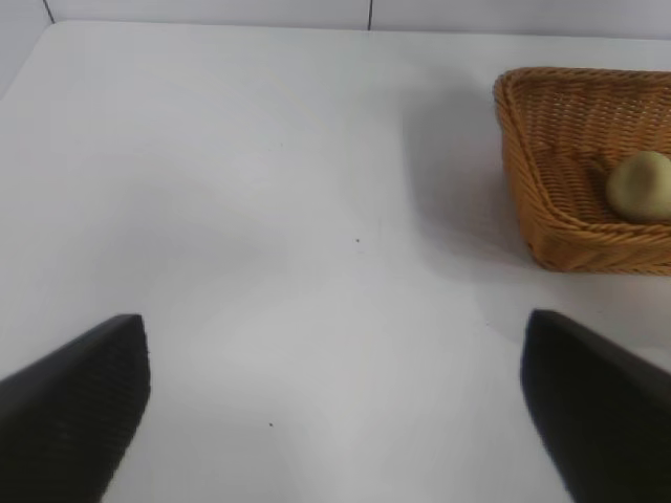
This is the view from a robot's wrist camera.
**what is distance between the spot at (141, 66) and the spot at (456, 217)
In inches, please. Number only.**
15.1

**If you measured straight from the spot at (383, 316) to the spot at (533, 16) with a ruler, what would you get? In inches, please. Number only.**
18.5

**Compute the depth of the spot at (637, 90) in camera coordinates. In inches, please. Number only.**
19.7

**Work out how far the spot at (141, 66) is from the camera's viewpoint. In inches, please. Number only.**
23.6

